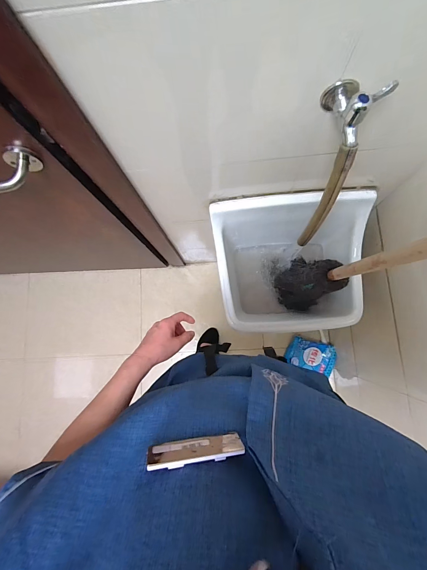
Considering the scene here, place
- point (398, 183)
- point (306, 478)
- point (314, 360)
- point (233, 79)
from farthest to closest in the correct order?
point (314, 360)
point (233, 79)
point (398, 183)
point (306, 478)

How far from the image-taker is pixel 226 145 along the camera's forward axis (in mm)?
1118

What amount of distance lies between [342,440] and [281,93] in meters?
1.131

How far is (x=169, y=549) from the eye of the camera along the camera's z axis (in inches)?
5.81

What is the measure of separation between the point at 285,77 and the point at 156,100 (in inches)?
17.83

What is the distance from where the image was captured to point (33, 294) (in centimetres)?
136.1

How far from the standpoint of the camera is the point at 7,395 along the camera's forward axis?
1.283 m

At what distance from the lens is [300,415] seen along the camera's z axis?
23.0cm

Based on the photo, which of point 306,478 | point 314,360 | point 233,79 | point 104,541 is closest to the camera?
point 104,541

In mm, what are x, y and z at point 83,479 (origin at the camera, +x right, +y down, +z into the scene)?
(-90, 136, 193)

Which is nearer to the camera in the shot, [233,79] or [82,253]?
[233,79]

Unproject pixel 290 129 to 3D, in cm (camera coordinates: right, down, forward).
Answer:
(29.2, -59.3, 105.8)

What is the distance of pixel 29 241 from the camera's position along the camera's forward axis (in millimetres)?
1147

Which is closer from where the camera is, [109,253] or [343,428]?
[343,428]

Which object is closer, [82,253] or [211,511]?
[211,511]

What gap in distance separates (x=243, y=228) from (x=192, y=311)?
574mm

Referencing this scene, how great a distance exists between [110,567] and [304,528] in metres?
0.107

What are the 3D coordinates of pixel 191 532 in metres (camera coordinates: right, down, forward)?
(-0.012, 0.137, 0.154)

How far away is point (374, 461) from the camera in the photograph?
20.0cm

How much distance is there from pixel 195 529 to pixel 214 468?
0.132 ft

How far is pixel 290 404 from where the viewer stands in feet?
0.775

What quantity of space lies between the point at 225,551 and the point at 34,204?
120.4cm

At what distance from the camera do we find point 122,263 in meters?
1.413
